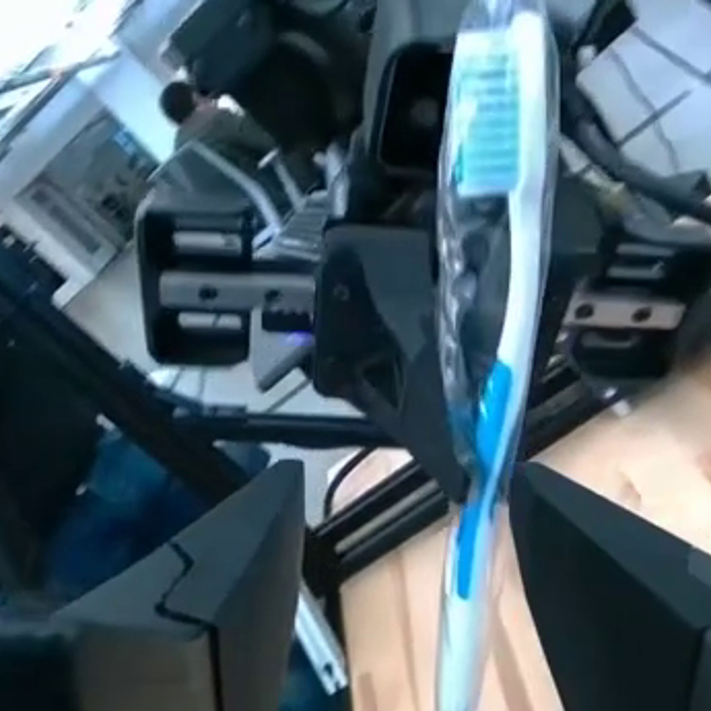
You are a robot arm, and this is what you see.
Along where the gripper points, the separation between its tips and the white-and-blue toothbrush at x=501, y=120 is 40 mm.
In the camera picture, the vertical way to aim at the white-and-blue toothbrush at x=501, y=120 is up.
The side of the gripper that the white-and-blue toothbrush at x=501, y=120 is on is the right.
